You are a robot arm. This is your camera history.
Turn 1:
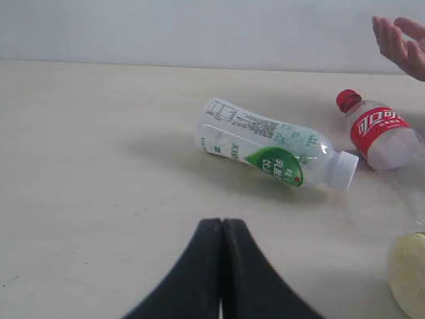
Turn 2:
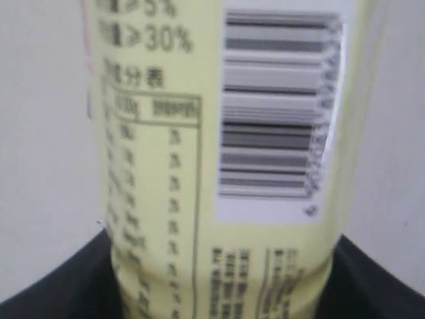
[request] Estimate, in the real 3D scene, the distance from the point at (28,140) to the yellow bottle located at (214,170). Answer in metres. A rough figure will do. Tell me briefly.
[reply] My estimate is 0.12 metres.
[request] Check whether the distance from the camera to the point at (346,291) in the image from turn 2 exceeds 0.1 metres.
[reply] Nope
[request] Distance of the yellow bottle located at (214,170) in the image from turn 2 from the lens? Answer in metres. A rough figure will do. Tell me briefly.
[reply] About 0.06 metres from the camera.
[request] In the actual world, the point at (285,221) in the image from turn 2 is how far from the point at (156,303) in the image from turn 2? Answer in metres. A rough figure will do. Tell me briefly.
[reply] It comes to 0.03 metres.
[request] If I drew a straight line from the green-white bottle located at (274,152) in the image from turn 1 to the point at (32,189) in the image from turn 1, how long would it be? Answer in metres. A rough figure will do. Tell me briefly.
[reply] I get 0.25 metres.
